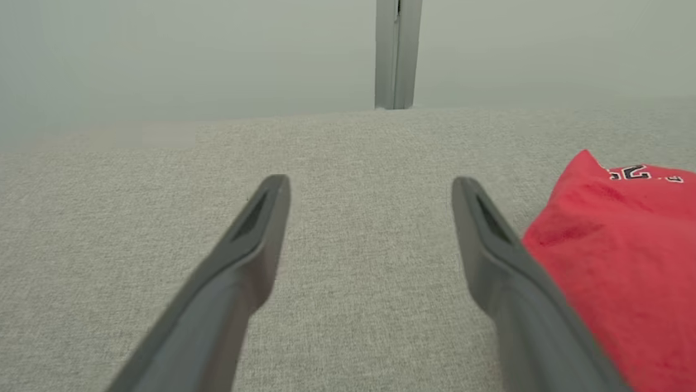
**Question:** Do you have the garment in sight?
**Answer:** Yes

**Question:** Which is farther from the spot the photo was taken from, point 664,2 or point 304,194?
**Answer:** Point 664,2

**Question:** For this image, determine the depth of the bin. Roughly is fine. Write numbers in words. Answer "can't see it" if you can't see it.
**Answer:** can't see it

